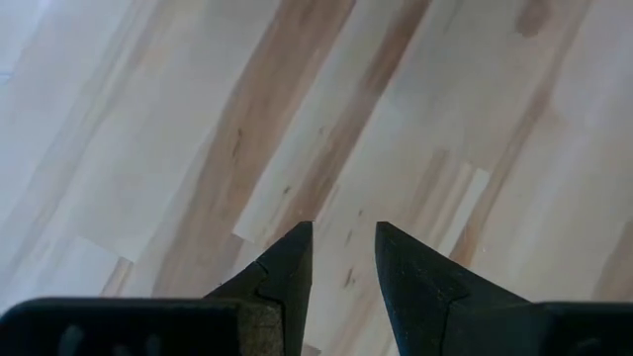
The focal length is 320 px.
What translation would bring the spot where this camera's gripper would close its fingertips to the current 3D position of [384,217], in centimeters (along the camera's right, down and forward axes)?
(3.3, 0.5, 9.9)

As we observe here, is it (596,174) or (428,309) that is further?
(596,174)

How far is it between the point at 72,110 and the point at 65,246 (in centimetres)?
9.0

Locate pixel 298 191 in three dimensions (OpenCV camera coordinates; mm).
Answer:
(-13, 7, 209)

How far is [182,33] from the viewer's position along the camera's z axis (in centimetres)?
21.1

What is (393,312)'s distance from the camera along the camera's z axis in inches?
3.48

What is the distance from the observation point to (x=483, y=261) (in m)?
0.209

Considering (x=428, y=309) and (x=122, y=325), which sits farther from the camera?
(x=428, y=309)

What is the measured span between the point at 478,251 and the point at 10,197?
0.308 m

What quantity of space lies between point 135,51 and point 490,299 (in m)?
0.241

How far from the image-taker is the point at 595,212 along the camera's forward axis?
210 millimetres

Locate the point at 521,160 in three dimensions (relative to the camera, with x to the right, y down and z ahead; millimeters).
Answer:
(135, -13, 211)

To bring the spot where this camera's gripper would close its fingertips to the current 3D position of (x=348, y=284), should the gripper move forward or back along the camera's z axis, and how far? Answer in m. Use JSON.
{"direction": "forward", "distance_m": 0.098}

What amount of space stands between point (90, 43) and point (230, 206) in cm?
14.3

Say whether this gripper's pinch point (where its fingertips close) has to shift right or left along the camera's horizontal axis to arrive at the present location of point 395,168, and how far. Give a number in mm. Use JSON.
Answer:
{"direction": "right", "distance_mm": 40}

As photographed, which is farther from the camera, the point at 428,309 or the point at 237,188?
the point at 237,188

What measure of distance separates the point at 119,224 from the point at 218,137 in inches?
3.38

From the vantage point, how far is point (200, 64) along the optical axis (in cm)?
21.1

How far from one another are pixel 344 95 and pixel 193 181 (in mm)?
114

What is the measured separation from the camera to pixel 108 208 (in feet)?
0.680

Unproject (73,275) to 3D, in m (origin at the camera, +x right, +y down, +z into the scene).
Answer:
(-0.159, 0.062, 0.206)

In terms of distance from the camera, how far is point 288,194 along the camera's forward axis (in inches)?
8.22

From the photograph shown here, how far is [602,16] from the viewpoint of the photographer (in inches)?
8.44

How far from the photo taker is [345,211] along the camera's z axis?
0.209 meters

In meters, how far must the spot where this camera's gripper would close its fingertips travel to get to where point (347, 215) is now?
0.100

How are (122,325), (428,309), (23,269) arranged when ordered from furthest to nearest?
(23,269), (428,309), (122,325)

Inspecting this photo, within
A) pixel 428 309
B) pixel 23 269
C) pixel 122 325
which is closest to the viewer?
pixel 122 325
